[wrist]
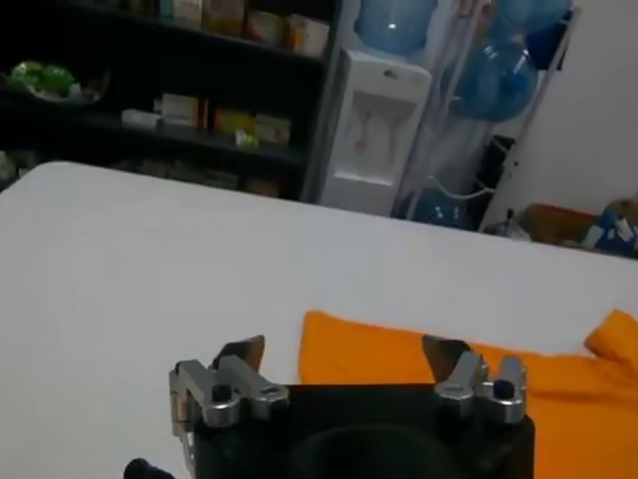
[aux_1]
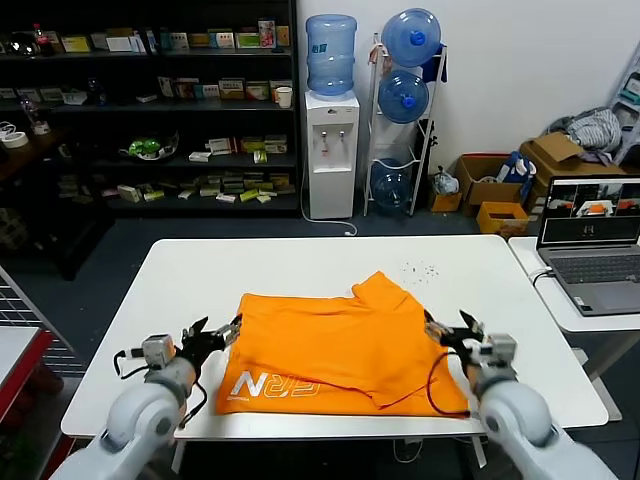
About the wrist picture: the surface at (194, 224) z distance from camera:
51.1 cm
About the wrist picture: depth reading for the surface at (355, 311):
43.4 cm
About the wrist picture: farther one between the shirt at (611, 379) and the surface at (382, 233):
the surface at (382, 233)
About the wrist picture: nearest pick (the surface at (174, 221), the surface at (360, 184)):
the surface at (174, 221)
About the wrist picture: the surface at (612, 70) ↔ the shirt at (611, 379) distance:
197.1 cm
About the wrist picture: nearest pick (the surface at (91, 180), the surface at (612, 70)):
the surface at (91, 180)
